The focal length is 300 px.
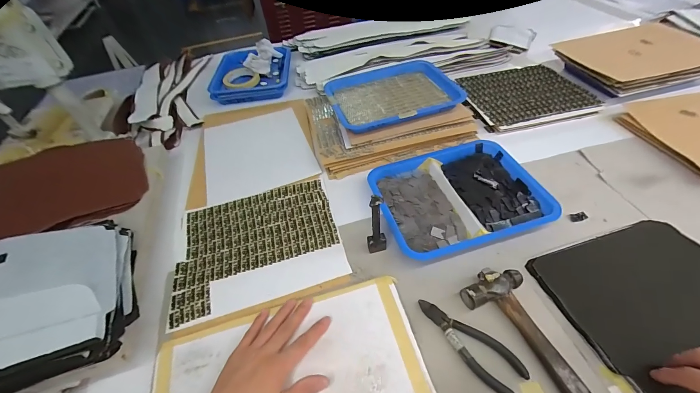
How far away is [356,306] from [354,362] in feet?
0.240

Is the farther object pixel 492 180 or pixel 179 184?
pixel 179 184

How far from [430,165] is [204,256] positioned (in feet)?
1.476

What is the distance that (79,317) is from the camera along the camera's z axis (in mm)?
347

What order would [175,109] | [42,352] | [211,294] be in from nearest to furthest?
[42,352] < [211,294] < [175,109]

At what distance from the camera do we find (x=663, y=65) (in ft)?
2.192

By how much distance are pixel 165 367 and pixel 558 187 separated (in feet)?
2.288

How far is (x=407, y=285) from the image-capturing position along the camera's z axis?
0.456 m

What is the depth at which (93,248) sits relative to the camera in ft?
1.403

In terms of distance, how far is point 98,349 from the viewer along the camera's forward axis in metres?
0.342

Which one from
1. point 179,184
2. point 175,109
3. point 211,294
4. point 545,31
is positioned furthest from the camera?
point 545,31

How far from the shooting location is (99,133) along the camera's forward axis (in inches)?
25.82

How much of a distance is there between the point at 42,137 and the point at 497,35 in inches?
49.01

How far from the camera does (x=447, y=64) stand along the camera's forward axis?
0.822 m

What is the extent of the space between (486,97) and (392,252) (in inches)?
18.72

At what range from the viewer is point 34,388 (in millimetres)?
352

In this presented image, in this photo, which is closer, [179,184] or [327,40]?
[179,184]

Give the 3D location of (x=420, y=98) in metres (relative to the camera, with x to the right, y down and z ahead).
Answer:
(0.161, -0.222, 0.683)

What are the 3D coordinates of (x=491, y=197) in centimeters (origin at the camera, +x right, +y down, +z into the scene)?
(25.3, 0.1, 54.0)

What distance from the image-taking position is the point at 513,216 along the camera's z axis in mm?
510

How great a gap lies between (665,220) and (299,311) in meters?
0.604

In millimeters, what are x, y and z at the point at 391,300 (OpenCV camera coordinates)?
(60, 151, 438)

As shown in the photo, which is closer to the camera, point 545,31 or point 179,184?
point 179,184
